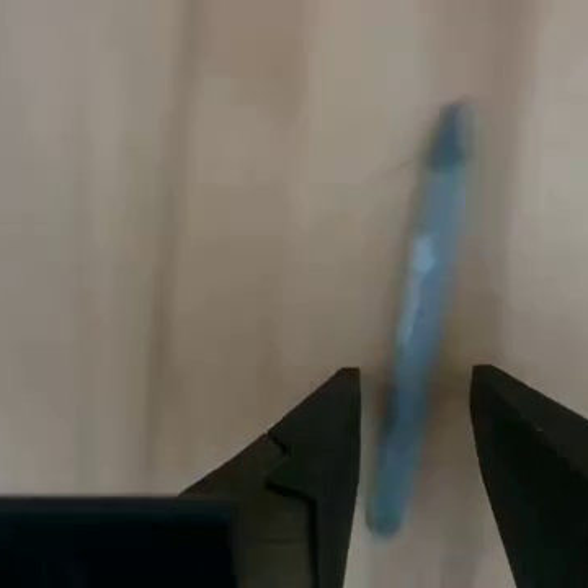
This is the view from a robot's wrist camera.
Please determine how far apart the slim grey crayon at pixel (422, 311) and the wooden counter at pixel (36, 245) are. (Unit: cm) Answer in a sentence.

From the slim grey crayon at pixel (422, 311) to the wooden counter at pixel (36, 245) it is 8.1 centimeters.

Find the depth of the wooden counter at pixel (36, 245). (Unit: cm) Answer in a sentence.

The distance from the camera to the wooden counter at pixel (36, 245) is 10.8 centimeters.

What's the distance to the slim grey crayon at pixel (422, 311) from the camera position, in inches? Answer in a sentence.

From the viewpoint of this photo, the slim grey crayon at pixel (422, 311) is 4.3 inches away.

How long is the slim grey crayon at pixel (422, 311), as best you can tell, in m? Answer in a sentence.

The true length of the slim grey crayon at pixel (422, 311), not its pixel size, is 0.091 meters.

